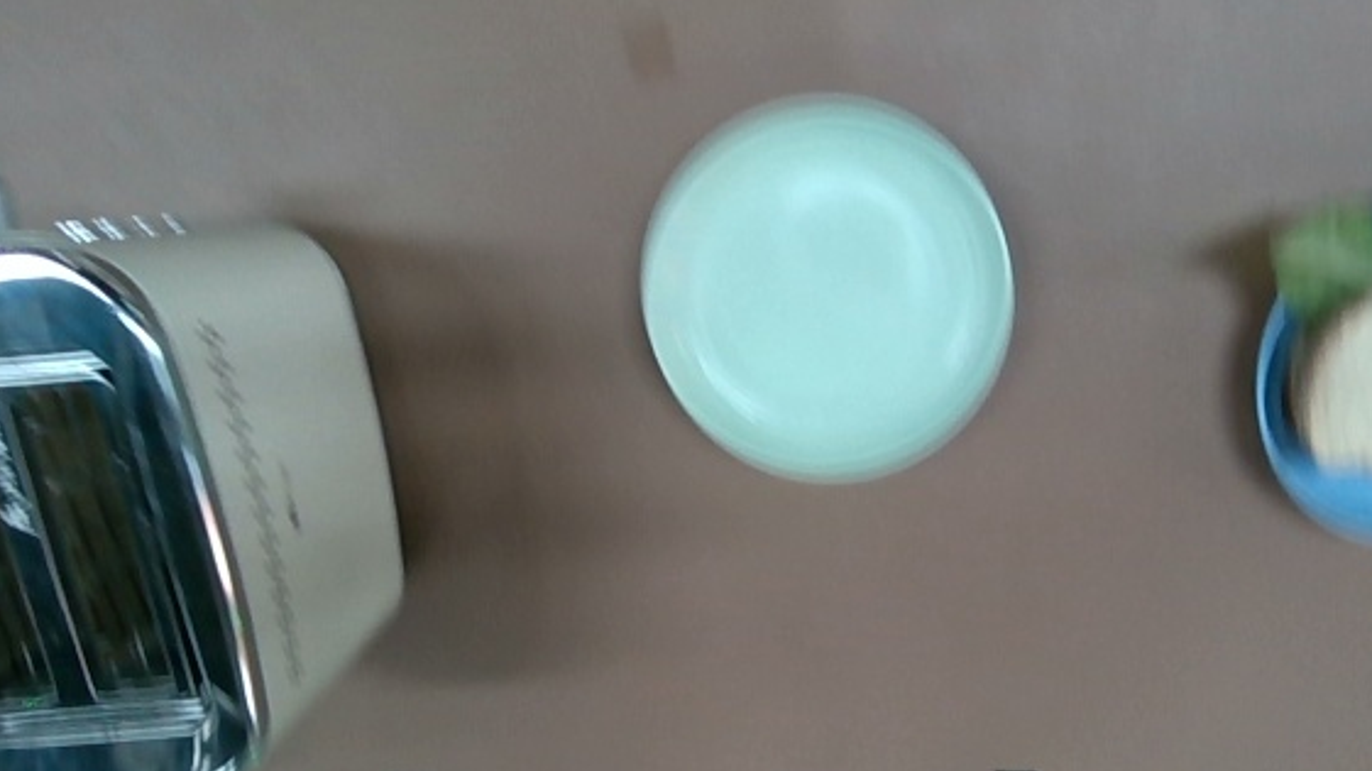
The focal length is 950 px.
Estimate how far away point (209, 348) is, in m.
0.40
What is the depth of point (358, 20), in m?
0.50
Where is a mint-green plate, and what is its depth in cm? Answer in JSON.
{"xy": [827, 287], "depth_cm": 53.1}
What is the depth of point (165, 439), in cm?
37.5
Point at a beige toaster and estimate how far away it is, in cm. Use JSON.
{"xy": [162, 500], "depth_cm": 38.1}
